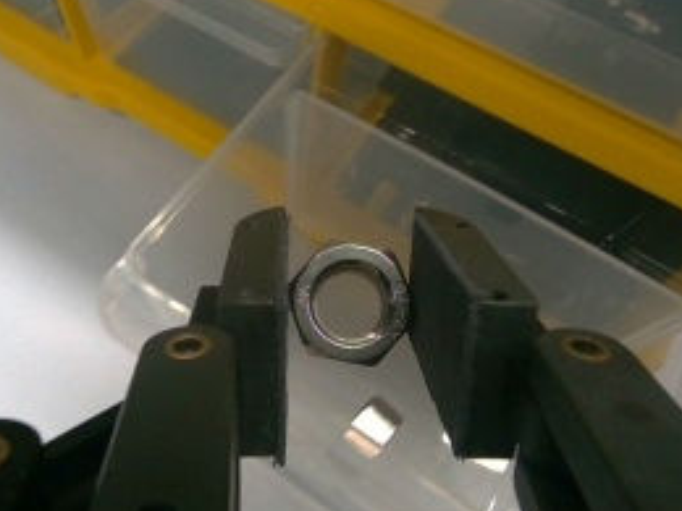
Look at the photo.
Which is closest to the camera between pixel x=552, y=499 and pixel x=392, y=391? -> Pixel x=552, y=499
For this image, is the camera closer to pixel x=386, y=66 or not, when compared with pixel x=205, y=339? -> No
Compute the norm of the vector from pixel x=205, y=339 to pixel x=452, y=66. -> 102 mm
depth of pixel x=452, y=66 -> 143 mm
